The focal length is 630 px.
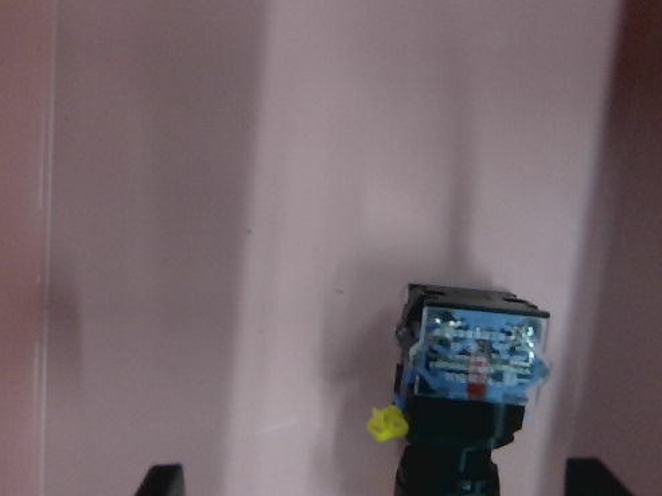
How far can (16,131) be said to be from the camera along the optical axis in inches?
6.36

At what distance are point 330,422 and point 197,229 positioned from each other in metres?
0.072

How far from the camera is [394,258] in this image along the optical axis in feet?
0.606

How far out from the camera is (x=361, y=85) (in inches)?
6.92

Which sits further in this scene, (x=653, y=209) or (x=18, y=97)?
(x=653, y=209)

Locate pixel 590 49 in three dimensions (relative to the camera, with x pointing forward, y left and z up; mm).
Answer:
(175, -72, 56)

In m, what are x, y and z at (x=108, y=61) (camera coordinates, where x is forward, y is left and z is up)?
(0.172, 0.062, 0.052)

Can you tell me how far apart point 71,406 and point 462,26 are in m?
0.160

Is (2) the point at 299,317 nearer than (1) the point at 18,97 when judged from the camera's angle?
No

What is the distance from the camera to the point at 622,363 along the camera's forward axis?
192 millimetres

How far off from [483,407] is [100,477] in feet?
0.393

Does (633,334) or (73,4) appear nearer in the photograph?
(73,4)

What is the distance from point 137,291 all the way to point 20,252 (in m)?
0.033

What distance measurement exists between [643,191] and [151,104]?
14.3cm

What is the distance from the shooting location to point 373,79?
0.576ft

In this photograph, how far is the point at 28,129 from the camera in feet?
0.549

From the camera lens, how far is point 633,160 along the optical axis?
7.12 inches

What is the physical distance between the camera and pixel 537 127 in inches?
7.03

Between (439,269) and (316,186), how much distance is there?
0.044m

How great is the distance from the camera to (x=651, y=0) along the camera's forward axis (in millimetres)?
173

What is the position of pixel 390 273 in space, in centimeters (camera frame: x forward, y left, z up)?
(18.5, -1.8, -0.8)
